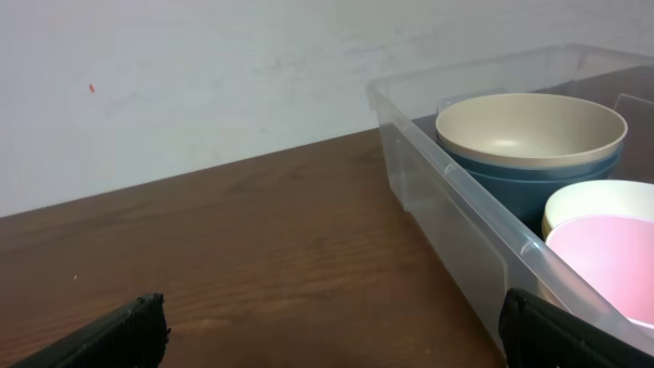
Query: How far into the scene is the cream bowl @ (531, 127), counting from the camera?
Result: Estimated at 40.6 cm.
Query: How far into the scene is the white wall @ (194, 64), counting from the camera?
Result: Estimated at 52.3 cm.
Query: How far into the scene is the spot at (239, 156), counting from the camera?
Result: Estimated at 61.0 cm.
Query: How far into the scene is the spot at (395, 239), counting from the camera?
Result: Estimated at 37.9 cm.
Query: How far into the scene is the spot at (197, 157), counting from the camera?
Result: Estimated at 59.4 cm.
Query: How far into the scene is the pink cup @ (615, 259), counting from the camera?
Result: Estimated at 20.2 cm.
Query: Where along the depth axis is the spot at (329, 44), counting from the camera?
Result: The depth is 55.2 cm.
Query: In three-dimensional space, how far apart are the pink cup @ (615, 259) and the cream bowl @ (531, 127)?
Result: I'd say 24.3 cm.
